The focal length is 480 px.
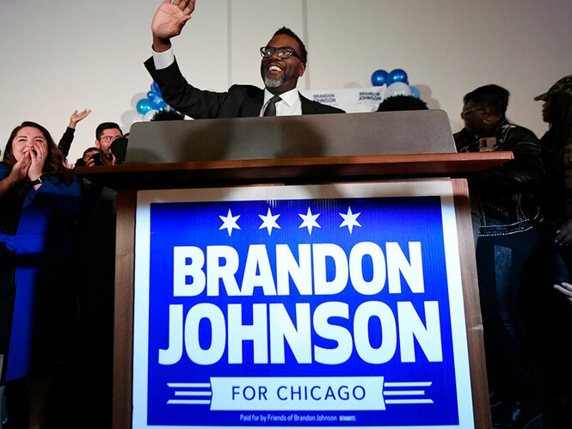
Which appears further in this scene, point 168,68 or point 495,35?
point 495,35

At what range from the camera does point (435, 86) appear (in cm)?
517

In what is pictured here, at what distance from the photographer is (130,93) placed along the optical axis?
16.8 feet

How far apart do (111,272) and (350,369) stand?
1.89 m

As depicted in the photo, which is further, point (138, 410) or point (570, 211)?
point (570, 211)

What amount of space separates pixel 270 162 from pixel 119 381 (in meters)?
0.67

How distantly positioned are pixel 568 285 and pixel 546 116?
1.52 metres

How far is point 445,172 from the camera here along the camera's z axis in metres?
1.28

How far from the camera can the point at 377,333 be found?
120 centimetres

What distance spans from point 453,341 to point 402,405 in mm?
198

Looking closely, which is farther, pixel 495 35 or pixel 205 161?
pixel 495 35

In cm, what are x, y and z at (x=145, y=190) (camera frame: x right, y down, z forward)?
(-38, -6, 126)

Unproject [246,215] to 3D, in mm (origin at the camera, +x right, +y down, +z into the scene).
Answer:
(-104, 2, 1239)

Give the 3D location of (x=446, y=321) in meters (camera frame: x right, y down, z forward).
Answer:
(0.39, 0.26, 1.21)

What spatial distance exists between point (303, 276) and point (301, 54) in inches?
50.1

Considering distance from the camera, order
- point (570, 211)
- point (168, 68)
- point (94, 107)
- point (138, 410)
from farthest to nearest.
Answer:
point (94, 107) > point (570, 211) > point (168, 68) > point (138, 410)

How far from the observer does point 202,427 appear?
1168 millimetres

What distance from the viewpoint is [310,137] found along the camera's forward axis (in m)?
1.32

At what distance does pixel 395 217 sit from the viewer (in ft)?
4.08

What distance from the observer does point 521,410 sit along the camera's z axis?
2.10 m

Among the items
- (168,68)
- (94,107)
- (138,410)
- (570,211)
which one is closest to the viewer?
(138,410)

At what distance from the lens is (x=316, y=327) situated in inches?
47.5

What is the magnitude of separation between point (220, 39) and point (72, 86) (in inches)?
67.1
